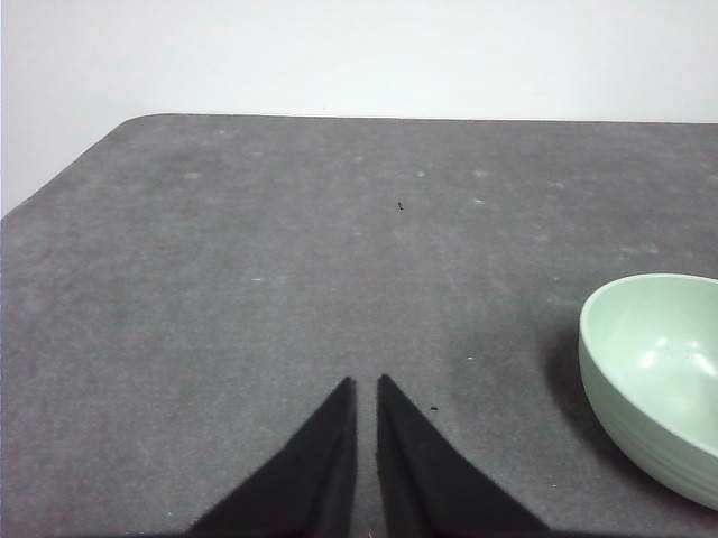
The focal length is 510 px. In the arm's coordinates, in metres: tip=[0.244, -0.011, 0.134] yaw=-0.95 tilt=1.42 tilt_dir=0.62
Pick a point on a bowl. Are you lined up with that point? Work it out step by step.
Bowl: pixel (649, 325)
Going straight down, the gripper lands: below the picture
Gap right in the picture ≈ 0.160 m
Gap up in the picture ≈ 0.148 m
Picture right, in the arm's axes = (cos(yaw), sin(yaw)) = (cos(-0.95), sin(-0.95)) = (0.582, -0.813)
Picture up, in the arm's axes = (-sin(yaw), cos(yaw)) = (0.813, 0.582)
Move = gap right × picture right + gap up × picture up = 0.160 × (0.582, -0.813) + 0.148 × (0.813, 0.582) = (0.213, -0.044) m
New position = tip + move = (0.244, -0.011) + (0.213, -0.044) = (0.457, -0.055) m
Distance to move = √(0.213² + (-0.044)²) = 0.217 m
Lined up (within 0.02 m)? 0.217 ≥ 0.02, so no
